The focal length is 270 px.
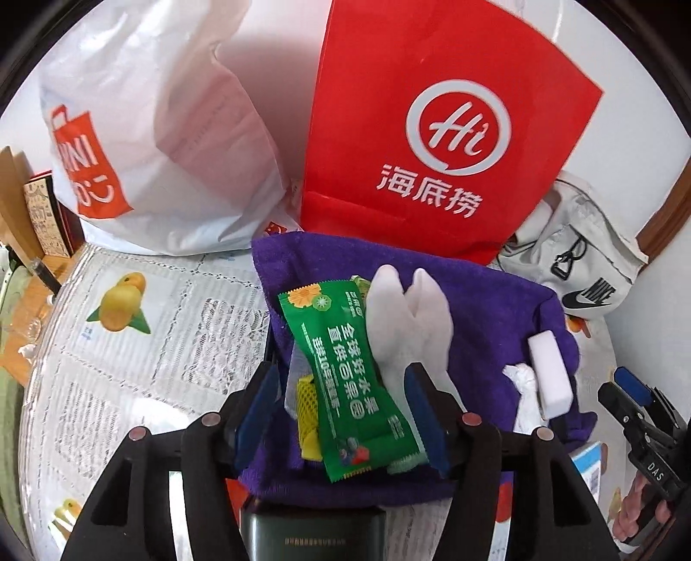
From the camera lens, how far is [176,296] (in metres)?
0.207

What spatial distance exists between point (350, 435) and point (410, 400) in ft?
0.198

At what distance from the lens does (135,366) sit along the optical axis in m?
0.167

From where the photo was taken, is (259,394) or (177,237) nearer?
(259,394)

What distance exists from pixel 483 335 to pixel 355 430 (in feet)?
0.592

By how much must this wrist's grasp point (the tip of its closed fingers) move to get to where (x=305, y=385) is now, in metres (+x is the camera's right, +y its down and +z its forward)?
(-0.023, 0.021, 0.034)

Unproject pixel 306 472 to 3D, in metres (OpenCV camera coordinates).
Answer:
(-0.024, 0.119, 0.154)

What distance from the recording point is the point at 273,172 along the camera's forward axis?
0.217 m

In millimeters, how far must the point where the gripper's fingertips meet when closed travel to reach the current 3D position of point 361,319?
46

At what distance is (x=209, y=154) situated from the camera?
0.142 metres

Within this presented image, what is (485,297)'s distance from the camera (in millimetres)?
267

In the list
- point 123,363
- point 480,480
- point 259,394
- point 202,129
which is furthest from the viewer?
point 123,363

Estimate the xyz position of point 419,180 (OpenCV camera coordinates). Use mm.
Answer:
(67, -102, 203)

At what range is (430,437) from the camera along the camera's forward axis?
77 mm

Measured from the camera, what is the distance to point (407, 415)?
0.145 m

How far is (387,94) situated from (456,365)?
23.5 cm

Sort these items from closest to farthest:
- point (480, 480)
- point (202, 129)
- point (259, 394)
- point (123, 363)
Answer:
1. point (480, 480)
2. point (259, 394)
3. point (202, 129)
4. point (123, 363)

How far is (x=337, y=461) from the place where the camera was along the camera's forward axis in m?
0.134

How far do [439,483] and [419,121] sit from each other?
10.31 inches

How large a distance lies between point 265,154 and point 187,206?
0.079 meters

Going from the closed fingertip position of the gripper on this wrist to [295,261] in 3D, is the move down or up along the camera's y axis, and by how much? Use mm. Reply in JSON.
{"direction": "up", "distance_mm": 66}

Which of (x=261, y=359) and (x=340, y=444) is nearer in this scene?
(x=340, y=444)

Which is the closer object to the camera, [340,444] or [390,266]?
[340,444]

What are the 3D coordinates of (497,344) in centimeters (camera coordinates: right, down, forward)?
(16.7, 4.8, 24.7)

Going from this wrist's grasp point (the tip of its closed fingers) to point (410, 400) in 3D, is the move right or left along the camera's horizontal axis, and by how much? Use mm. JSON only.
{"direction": "right", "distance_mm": 28}

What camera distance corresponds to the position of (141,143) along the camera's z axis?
0.098 metres

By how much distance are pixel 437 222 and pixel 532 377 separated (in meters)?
0.187
